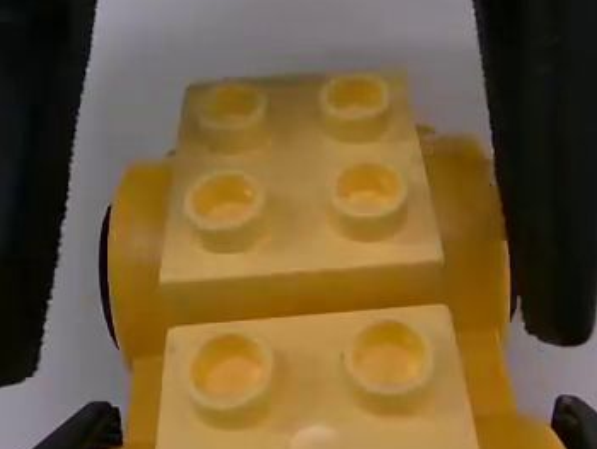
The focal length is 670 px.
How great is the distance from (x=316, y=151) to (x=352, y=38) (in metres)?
0.09

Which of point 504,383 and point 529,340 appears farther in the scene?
point 529,340

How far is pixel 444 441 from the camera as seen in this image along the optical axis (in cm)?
6.3

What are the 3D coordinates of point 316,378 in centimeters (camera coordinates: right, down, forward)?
(0.2, 1.6, 6.9)

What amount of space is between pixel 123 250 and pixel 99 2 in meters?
0.12

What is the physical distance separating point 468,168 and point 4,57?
6.9 centimetres

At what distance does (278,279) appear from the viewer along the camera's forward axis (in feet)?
0.25

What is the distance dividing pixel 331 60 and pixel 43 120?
0.08 meters

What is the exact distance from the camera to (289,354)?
0.07 meters

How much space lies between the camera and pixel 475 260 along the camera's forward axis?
88 millimetres

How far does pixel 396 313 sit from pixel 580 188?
0.02 metres

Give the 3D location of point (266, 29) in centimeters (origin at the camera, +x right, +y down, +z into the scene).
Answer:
(-0.8, -5.0, 16.9)

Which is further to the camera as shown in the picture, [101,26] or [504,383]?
[101,26]

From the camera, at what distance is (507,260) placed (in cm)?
8.9

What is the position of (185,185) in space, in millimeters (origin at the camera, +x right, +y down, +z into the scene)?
(-14, -5, 85)

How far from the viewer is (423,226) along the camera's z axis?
7.8 centimetres

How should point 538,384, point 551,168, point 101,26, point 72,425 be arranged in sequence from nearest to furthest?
1. point 551,168
2. point 72,425
3. point 538,384
4. point 101,26

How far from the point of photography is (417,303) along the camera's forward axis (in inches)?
3.05

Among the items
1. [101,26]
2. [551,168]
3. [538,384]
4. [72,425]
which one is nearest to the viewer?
[551,168]

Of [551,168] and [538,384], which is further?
[538,384]

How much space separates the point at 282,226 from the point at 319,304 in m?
0.01

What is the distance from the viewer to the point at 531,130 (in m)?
0.07

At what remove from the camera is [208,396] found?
68mm
